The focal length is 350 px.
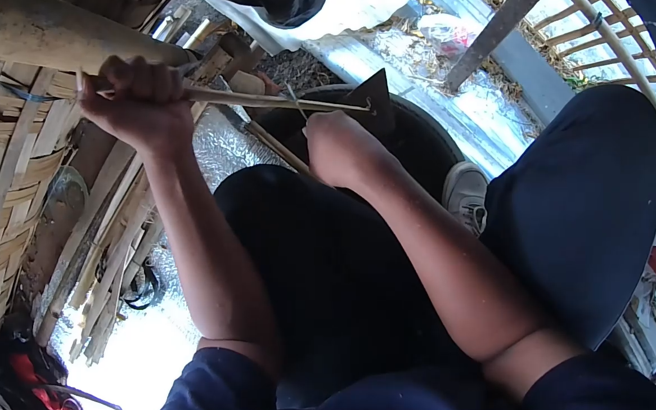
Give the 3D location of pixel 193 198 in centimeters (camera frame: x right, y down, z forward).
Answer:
(-13.2, -0.3, 32.3)

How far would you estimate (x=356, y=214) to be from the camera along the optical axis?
423mm

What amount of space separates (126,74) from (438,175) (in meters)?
0.595

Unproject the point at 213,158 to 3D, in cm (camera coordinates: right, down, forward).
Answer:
(-19.2, -7.4, 55.0)

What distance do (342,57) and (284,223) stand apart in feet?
2.266

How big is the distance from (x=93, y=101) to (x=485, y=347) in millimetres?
411

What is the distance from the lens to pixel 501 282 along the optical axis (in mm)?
282

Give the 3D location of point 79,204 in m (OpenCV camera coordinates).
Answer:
(-0.547, 0.024, 0.622)

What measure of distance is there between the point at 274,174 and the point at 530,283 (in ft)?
1.035

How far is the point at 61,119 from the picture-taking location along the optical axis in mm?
437

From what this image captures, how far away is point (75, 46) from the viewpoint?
283 mm

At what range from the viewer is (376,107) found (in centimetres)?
63.7

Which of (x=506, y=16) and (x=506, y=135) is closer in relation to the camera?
(x=506, y=16)

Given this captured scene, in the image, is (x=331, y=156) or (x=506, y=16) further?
(x=506, y=16)

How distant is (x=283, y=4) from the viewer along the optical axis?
0.639 metres

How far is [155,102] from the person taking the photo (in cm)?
27.0

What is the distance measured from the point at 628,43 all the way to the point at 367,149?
2.881 m

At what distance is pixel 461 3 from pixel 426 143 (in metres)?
0.616

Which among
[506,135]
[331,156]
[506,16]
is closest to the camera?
[331,156]

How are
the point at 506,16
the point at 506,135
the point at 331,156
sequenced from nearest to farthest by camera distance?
the point at 331,156 → the point at 506,16 → the point at 506,135

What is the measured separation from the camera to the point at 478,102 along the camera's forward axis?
99.9 cm

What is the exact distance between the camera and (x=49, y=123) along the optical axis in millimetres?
411
